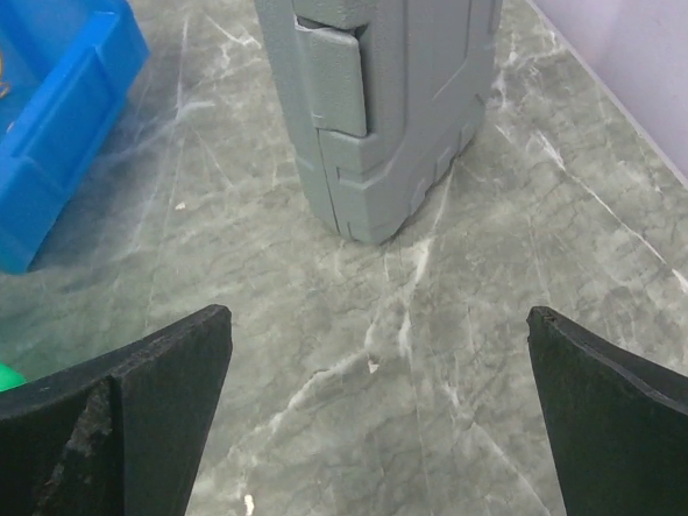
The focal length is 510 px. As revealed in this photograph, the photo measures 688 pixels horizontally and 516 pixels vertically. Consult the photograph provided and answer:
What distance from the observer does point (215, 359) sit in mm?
140

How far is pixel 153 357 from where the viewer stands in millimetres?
107

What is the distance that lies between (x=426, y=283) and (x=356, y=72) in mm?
114

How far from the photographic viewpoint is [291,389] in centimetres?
22.0

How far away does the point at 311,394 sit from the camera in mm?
218

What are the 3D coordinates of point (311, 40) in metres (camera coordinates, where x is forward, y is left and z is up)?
(0.156, 0.010, 0.067)

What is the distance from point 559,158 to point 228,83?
20.9 centimetres

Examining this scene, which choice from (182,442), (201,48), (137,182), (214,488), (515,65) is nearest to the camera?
(182,442)

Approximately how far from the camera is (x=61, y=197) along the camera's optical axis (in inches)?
9.82

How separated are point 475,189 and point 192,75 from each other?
7.74 inches

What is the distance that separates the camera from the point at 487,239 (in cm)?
25.3

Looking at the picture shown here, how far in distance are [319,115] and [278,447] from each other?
0.13m

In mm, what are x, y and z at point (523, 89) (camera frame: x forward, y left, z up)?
(310, -114, 107)

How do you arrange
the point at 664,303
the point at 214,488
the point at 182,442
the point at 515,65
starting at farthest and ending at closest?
1. the point at 515,65
2. the point at 664,303
3. the point at 214,488
4. the point at 182,442

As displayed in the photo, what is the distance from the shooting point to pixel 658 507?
71 mm

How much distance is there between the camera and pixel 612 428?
0.285ft

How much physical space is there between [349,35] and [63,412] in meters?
0.12

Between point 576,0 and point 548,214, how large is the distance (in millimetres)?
209

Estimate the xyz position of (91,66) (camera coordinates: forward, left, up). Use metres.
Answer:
(0.262, 0.124, 0.095)

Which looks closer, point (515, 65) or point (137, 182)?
point (137, 182)

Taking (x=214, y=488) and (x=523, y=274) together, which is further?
(x=523, y=274)

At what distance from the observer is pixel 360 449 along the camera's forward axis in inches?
8.06

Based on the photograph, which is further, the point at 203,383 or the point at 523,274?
the point at 523,274
